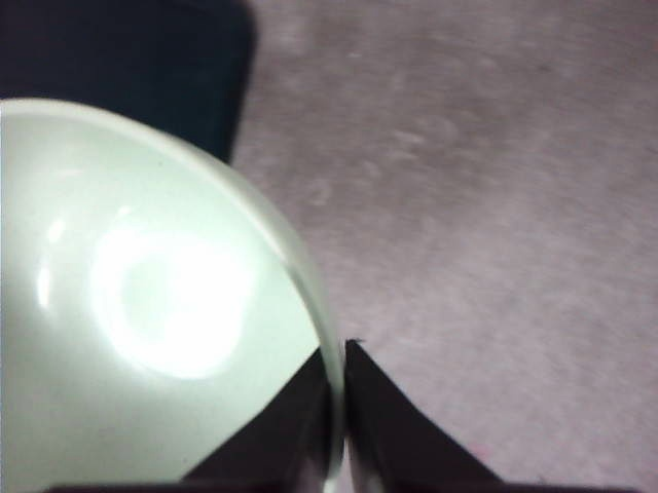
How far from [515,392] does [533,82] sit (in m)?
0.16

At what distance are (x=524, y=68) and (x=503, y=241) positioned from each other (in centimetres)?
8.6

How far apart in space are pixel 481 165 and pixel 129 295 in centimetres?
17.5

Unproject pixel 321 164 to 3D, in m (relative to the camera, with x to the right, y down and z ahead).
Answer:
(-0.009, -0.043, 0.246)

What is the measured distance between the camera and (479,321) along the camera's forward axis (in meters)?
0.25

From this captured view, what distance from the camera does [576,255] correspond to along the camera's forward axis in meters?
0.24

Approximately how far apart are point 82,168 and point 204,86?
0.13m

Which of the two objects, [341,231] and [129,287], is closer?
[129,287]

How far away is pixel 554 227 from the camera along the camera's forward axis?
9.39 inches

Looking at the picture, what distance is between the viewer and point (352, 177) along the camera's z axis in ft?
0.81

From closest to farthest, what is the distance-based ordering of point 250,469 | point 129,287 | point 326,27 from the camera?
1. point 250,469
2. point 129,287
3. point 326,27

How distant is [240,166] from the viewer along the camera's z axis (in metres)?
0.25

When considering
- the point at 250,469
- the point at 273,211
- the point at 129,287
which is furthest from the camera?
the point at 129,287

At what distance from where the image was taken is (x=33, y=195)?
0.13m

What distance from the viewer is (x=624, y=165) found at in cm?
23.0

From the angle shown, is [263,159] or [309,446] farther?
[263,159]

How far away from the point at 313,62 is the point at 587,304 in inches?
7.44

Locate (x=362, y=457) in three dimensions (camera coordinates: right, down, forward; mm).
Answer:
(5, 40, 88)

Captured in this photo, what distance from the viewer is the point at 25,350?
0.15m

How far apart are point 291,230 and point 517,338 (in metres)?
0.19

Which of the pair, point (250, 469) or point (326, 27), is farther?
point (326, 27)

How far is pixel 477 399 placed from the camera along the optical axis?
25.7 cm

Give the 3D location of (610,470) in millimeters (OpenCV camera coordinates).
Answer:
(149, 124, 254)
